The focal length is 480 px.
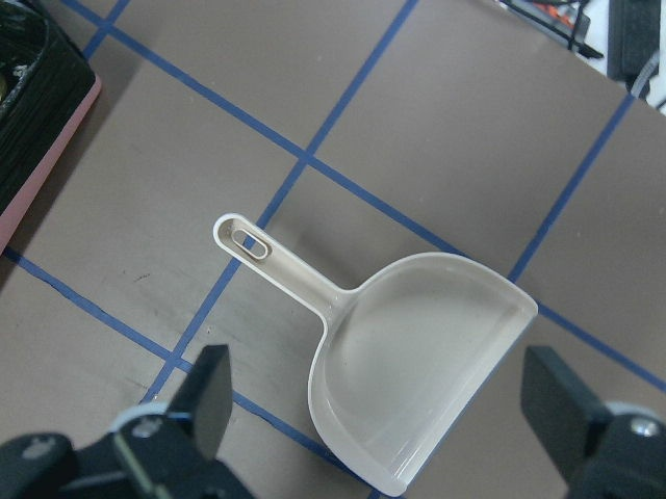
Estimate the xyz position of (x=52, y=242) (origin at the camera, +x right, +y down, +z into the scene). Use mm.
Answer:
(-272, -5, 457)

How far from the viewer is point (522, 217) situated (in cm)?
48.3

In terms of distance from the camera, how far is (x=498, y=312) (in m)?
0.48

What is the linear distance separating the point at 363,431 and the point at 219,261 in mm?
216

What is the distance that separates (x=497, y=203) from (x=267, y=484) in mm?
353

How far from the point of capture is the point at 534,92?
49.3cm

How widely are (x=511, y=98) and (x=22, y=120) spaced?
0.45 m

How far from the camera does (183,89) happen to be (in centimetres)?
47.6

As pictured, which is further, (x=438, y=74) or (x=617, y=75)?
(x=617, y=75)

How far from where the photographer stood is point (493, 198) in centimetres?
48.4

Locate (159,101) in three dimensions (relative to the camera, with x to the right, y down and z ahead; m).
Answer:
(-0.175, -0.145, 0.474)

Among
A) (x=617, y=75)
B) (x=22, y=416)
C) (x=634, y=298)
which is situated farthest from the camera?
(x=617, y=75)

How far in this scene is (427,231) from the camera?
48.0 centimetres

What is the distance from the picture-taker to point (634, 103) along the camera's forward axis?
1.632 ft

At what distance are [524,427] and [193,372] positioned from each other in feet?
1.42

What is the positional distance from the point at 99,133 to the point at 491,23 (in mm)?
411

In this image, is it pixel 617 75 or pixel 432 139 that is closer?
pixel 432 139

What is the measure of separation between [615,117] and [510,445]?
348mm

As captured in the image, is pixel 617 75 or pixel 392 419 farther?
pixel 617 75

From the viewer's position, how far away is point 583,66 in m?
0.50

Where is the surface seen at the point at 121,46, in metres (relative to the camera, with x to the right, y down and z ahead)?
(-0.216, -0.201, 0.479)

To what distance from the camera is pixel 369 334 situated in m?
0.47

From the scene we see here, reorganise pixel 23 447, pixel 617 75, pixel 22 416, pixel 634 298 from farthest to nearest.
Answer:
pixel 617 75, pixel 634 298, pixel 22 416, pixel 23 447
